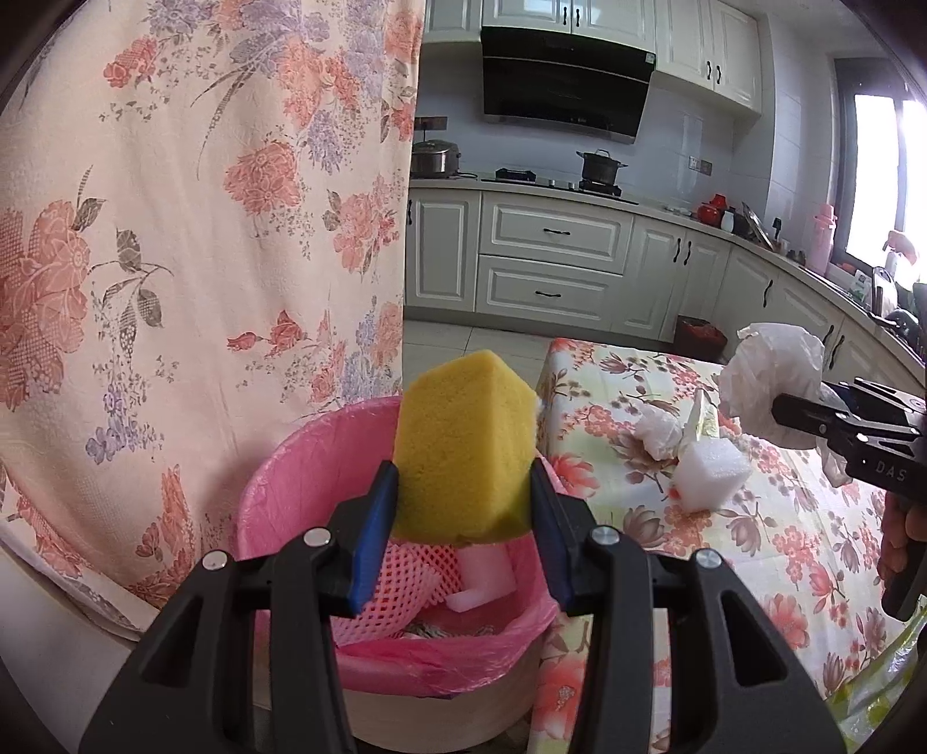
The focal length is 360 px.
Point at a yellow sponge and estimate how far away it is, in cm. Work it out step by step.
Location: (468, 417)
Opposite edges: (459, 544), (469, 354)
Apparent size = sqrt((469 - 459)**2 + (544 - 354)**2) = 190 px
Real size ~ 6.5 cm
Depth = focal length * real size / apparent size = 360 * 6.5 / 190 = 12.3 cm
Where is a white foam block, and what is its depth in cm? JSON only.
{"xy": [712, 470], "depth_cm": 27.2}
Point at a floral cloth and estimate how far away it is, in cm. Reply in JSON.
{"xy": [204, 187], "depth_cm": 18.9}
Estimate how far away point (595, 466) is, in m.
0.362
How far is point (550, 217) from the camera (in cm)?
152.3
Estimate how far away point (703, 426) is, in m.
0.356
